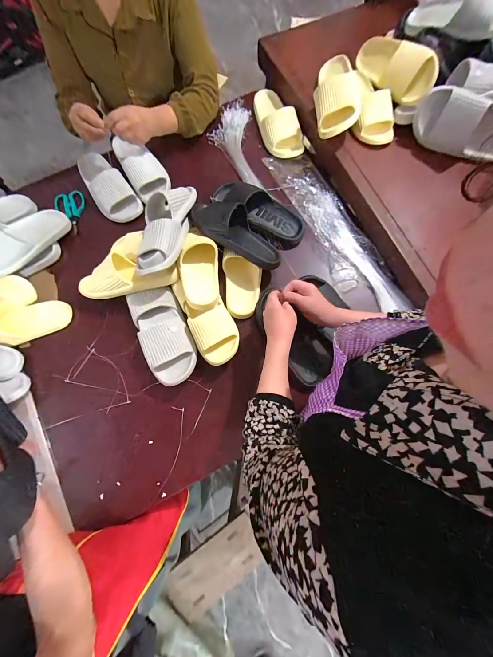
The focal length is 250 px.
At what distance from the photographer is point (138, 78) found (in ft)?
2.55

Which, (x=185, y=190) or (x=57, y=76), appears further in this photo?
(x=57, y=76)

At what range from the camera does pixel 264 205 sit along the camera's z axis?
686mm

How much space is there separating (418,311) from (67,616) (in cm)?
71.0

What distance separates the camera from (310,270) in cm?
68.7

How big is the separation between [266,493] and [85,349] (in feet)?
1.96

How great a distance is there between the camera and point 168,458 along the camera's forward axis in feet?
1.94

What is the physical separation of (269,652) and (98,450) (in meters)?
1.36

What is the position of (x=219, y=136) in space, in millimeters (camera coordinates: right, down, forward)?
(-81, -598, 790)

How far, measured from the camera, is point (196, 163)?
80.9cm

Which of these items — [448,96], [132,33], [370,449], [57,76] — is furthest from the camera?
[57,76]

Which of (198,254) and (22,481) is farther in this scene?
(198,254)

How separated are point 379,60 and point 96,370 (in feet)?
3.59

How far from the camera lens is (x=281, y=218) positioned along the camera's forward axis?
69.6cm

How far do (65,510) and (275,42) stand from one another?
1.38 meters

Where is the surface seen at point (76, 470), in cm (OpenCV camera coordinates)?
(-39.3, 32.8, 57.8)

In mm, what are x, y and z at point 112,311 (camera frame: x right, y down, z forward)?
(-343, -44, 648)

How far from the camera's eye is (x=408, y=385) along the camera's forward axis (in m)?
0.18

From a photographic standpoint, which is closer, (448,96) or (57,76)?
(448,96)

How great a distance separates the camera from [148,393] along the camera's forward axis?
0.62 meters

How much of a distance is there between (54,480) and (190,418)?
33.0cm

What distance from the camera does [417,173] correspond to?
65.8 centimetres

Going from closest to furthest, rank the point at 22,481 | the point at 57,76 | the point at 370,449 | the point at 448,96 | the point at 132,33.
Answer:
the point at 370,449 < the point at 22,481 < the point at 448,96 < the point at 132,33 < the point at 57,76
